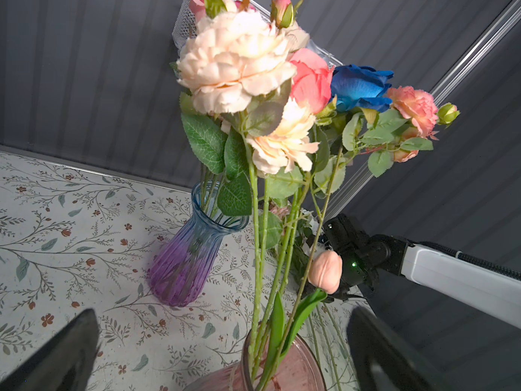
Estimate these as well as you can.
A robot ignoring depth compares the image sizes of the purple vase near 186,257 and the pink vase near 296,385. Would it overestimate or underestimate the true size of the purple vase near 186,257 relative to the pink vase near 296,385?
=> underestimate
If the pink vase near 296,385 and the purple vase near 186,257 traded places, would the pink vase near 296,385 end up to the right or left of the purple vase near 186,257?
=> left
Which sideways error, left or right from the camera's view, does the purple vase near 186,257 have when the gripper is the reference?
=> left
If you convert top-origin pixel y to y-up coordinates using y' = height - y, which has the smaller y', the pink vase near 296,385 or the purple vase near 186,257?
=> the pink vase
If y coordinates were measured upward from the bottom edge of the photo, which of the pink vase near 296,385 or the purple vase near 186,257 would have the larger y?
=> the purple vase
